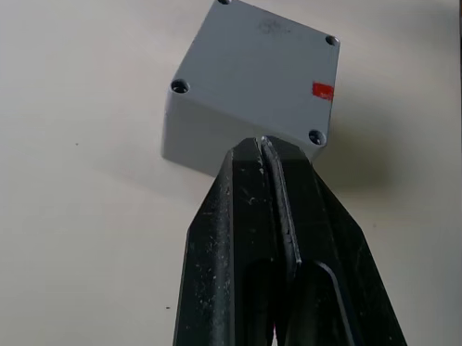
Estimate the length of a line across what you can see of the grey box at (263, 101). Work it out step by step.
True size ≈ 7.3 cm
Edge pixels: (177, 70), (328, 125)
Size in the image = √((328 - 177)² + (125 - 70)²) = 161 px
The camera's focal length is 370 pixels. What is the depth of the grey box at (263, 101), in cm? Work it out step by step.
Depth = focal length · true size / size in the image = 370 · 7.3 / 161 = 16.8 cm
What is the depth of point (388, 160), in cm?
22.9
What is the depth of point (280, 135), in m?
0.145
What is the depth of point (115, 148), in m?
0.194
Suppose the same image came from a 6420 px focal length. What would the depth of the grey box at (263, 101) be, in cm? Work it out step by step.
Depth = focal length · true size / size in the image = 6420 · 7.3 / 161 = 291.1 cm
